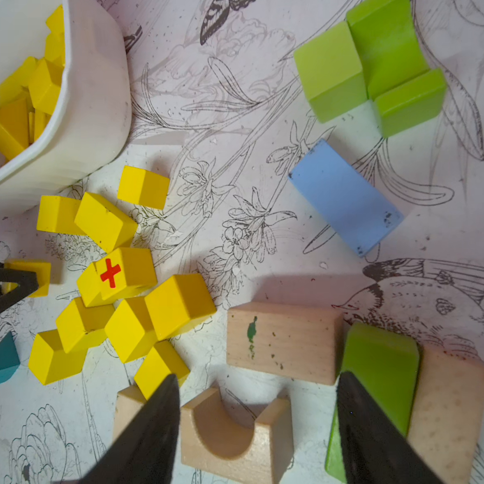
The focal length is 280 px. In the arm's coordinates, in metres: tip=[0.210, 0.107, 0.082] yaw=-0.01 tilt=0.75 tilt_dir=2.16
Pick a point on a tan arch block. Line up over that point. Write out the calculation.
Tan arch block: at (232, 434)
Spot straight below the gripper: (302, 355)
Gap right in the picture ~ -0.051 m
Gap up in the picture ~ -0.054 m
Picture right, in the arm's axes = (cos(yaw), sin(yaw)) = (cos(-0.01), sin(-0.01)) = (1.000, -0.010)
Picture up, in the arm's axes = (-sin(yaw), cos(yaw)) = (0.010, 1.000)
Move = gap right * picture right + gap up * picture up = -0.051 * (1.000, -0.010) + (-0.054) * (0.010, 1.000) = (-0.052, -0.053) m
Goal = tip + move = (0.210, 0.107) + (-0.052, -0.053) = (0.158, 0.054) m
Length of the move = sqrt((-0.052)**2 + (-0.053)**2) = 0.074 m
Lined up already (within 0.02 m)? 0.074 >= 0.02, so no
